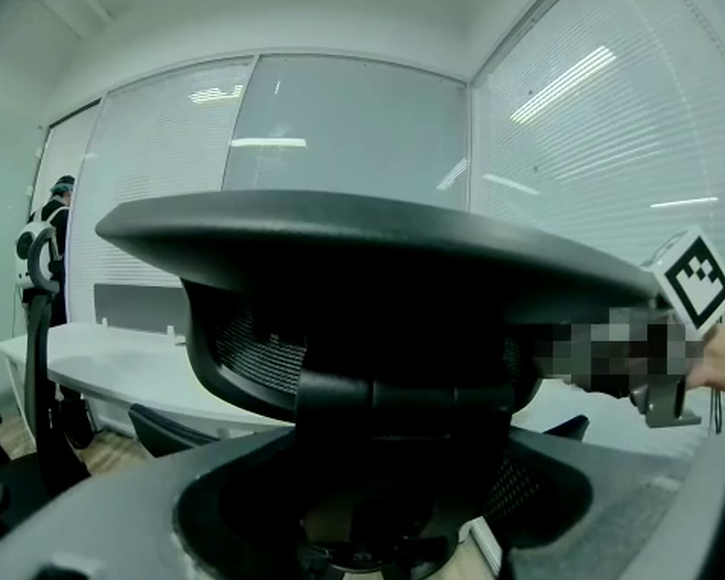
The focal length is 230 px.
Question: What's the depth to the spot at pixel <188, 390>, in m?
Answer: 0.563

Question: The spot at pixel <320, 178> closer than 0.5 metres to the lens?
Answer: no

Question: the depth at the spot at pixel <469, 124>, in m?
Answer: 1.111

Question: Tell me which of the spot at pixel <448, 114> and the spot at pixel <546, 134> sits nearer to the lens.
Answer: spot at pixel <546, 134>

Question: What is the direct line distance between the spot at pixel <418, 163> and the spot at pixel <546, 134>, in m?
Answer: 0.644

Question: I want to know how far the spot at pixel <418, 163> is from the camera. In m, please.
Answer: 1.125

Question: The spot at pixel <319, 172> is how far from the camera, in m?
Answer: 1.087

